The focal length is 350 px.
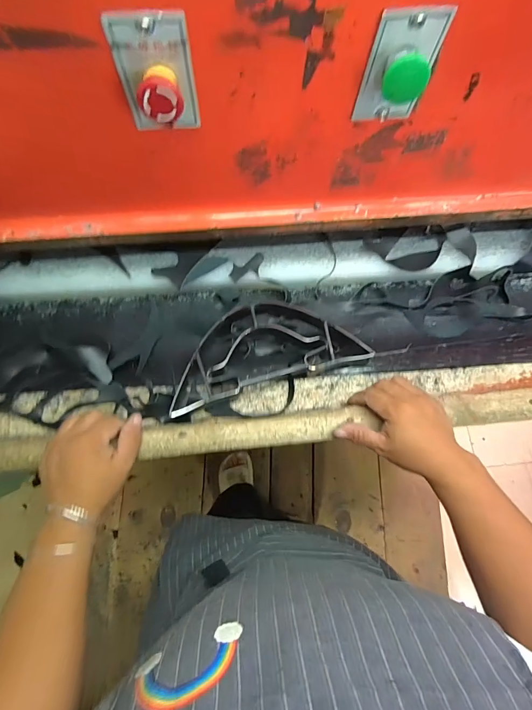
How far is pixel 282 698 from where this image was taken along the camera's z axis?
173 mm

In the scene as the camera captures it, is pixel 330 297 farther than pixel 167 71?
Yes

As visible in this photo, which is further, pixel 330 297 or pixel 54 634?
pixel 330 297

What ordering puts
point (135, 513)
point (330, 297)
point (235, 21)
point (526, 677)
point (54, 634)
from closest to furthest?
point (526, 677) → point (235, 21) → point (54, 634) → point (330, 297) → point (135, 513)

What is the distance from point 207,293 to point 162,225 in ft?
0.37

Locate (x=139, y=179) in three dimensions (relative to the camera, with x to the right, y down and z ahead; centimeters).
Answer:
(-14.6, -20.2, 40.5)

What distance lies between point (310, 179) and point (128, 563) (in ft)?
4.11

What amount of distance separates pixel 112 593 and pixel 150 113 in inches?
51.73

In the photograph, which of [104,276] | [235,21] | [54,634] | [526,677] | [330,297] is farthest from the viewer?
[330,297]

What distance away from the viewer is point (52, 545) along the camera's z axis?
32.8 centimetres

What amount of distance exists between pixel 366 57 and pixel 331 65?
30 millimetres

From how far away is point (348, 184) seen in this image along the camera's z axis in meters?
0.44

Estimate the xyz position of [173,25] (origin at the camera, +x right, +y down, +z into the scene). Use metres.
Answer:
(-0.070, -0.248, 0.266)

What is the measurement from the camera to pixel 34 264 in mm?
483

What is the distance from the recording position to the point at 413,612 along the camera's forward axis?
223mm

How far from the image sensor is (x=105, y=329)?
491mm

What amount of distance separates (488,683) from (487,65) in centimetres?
46.3

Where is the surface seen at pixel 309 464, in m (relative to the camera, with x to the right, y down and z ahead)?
(0.160, 0.402, 1.299)

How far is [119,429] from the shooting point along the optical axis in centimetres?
39.5

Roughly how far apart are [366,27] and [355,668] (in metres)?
0.44

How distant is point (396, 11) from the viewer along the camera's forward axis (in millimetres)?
272

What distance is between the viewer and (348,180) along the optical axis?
435 millimetres

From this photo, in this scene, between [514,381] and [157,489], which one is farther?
[157,489]
